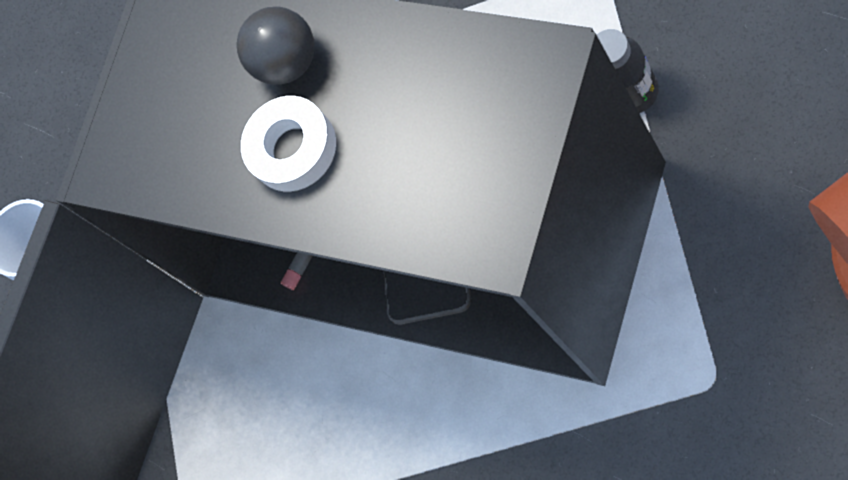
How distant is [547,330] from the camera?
1.226 meters

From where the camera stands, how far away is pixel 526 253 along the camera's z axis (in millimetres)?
1153

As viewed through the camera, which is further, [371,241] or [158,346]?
[158,346]

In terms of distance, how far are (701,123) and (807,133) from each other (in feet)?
0.289

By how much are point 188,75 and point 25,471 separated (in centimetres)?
33.4

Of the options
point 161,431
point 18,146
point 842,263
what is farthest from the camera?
point 18,146

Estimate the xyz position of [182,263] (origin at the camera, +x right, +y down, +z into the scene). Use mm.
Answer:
(-208, 20, 1465)

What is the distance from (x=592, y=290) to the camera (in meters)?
1.293

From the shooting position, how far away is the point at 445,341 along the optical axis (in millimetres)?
1423

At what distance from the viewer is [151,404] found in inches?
58.05

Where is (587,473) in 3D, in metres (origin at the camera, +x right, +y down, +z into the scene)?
(0.130, 0.186, 1.357)

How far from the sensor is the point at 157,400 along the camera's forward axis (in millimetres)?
1482

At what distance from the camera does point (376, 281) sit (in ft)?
4.794

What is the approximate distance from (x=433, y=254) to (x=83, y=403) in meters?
0.369

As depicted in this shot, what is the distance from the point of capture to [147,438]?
1.480 m

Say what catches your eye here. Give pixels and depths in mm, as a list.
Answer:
- ball (275, 45): 1211 mm

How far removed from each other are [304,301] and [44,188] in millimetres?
309
